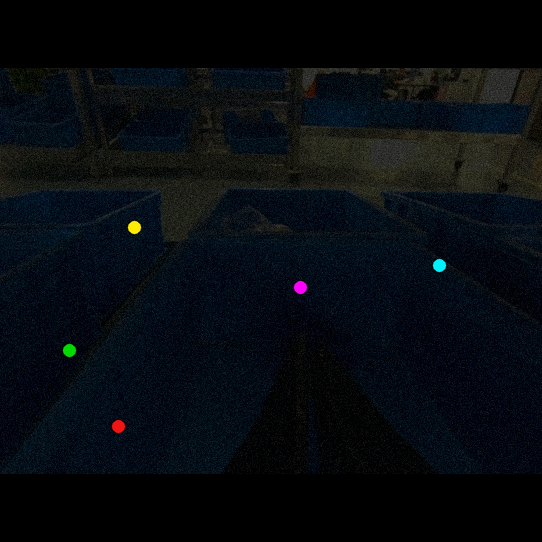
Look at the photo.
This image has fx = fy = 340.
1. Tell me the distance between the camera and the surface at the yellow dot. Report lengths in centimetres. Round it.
roughly 72 centimetres
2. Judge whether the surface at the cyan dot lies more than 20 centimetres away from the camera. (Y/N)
Y
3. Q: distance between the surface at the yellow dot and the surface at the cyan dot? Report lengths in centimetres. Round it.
roughly 59 centimetres
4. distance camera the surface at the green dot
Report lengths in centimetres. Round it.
roughly 44 centimetres
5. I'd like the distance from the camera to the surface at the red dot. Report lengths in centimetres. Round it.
roughly 21 centimetres
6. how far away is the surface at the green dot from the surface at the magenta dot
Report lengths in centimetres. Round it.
roughly 32 centimetres
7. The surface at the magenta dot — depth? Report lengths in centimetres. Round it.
roughly 48 centimetres
